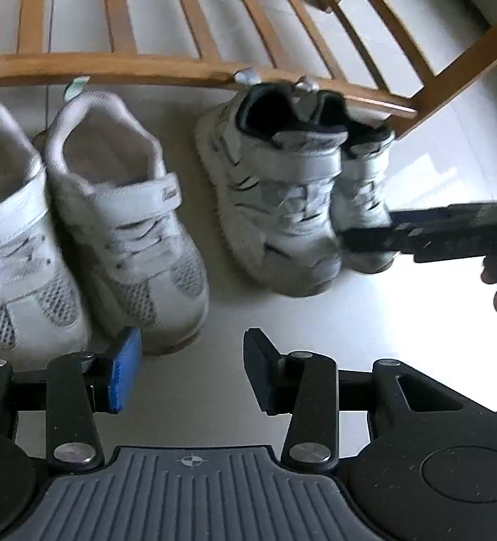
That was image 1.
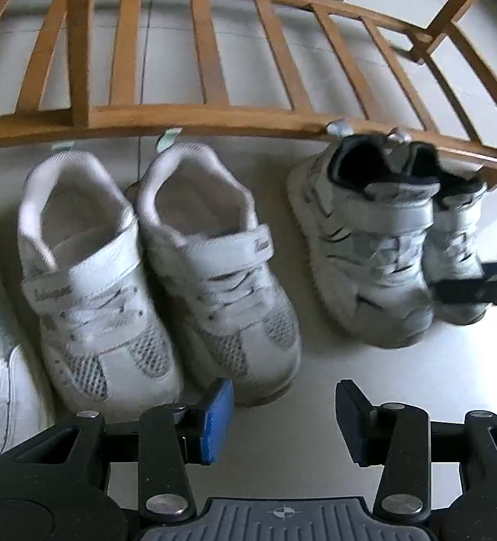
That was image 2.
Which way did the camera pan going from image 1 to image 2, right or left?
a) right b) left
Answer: b
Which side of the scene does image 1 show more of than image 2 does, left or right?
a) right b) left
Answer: a
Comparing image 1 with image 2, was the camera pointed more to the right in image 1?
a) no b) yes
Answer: b
